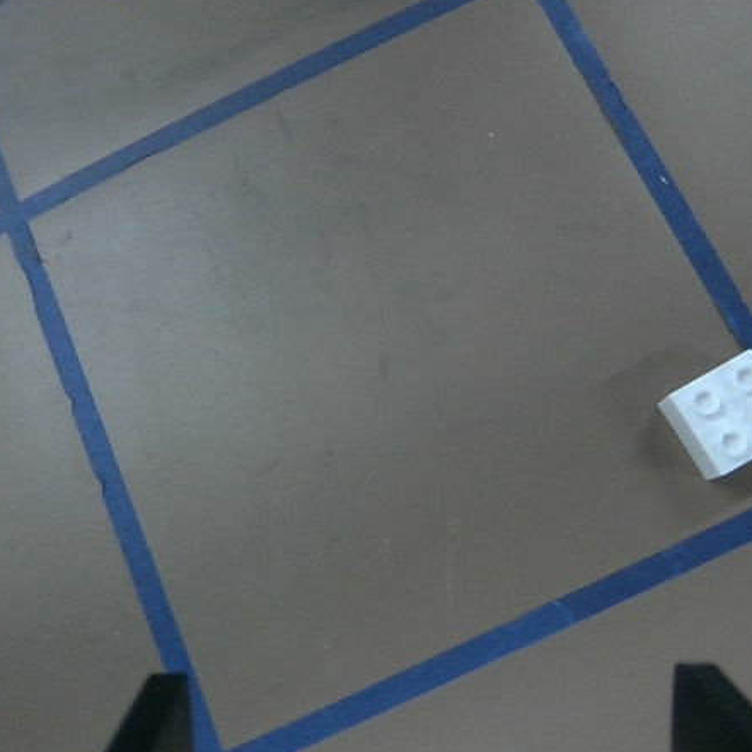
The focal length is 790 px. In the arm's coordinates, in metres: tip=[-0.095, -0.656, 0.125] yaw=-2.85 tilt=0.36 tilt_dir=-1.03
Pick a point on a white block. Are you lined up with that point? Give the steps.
White block: at (730, 415)
Going straight down, the gripper lands at: (438, 648)
Error right in the picture ≈ 0.100 m
Error up in the picture ≈ 0.075 m
Picture right, in the arm's axes = (cos(yaw), sin(yaw)) = (cos(-2.85), sin(-2.85)) = (-0.958, -0.287)
Picture up, in the arm's axes = (-sin(yaw), cos(yaw)) = (0.287, -0.958)
Move = error right × picture right + error up × picture up = 0.100 × (-0.958, -0.287) + 0.075 × (0.287, -0.958) = (-0.074, -0.101) m
Target = tip + move = (-0.095, -0.656) + (-0.074, -0.101) = (-0.169, -0.757) m
Distance to move = √((-0.074)² + (-0.101)²) = 0.125 m
Lined up (within 0.02 m)? 0.125 ≥ 0.02, so no
